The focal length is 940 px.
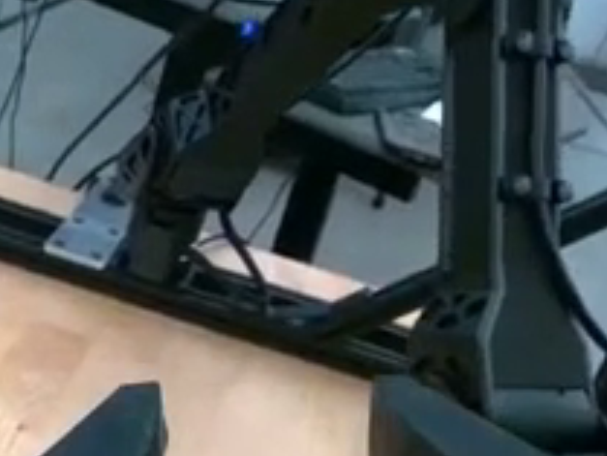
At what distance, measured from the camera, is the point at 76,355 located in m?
0.63

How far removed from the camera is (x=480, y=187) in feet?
1.33

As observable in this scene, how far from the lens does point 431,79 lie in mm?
1400

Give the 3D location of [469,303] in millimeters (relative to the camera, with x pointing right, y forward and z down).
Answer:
(66, 398, 31)

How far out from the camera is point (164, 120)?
681 mm

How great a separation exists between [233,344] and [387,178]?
0.46 meters

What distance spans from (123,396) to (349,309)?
631 millimetres

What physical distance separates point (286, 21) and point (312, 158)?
58.2cm

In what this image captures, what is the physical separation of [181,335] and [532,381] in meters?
0.36

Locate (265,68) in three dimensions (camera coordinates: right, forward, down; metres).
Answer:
(-0.026, 0.591, -0.099)

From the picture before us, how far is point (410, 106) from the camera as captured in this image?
1258mm

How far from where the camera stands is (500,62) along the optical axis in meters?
0.41

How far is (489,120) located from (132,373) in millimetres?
329

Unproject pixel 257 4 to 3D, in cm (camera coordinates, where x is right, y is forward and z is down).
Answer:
(-6.3, 120.8, -28.4)

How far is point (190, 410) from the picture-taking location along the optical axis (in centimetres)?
61.2

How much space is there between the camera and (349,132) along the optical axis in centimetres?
112.5

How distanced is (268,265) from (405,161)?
0.33 metres

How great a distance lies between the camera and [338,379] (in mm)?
717
